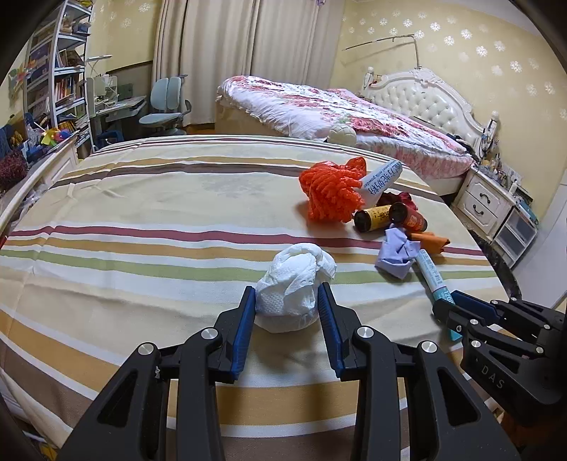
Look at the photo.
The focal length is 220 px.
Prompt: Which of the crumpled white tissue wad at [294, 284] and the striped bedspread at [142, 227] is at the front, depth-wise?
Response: crumpled white tissue wad

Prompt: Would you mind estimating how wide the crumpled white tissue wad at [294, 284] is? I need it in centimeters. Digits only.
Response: 3

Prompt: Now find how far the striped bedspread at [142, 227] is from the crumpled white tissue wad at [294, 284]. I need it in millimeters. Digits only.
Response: 164

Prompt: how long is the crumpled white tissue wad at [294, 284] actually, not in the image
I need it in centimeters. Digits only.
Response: 5

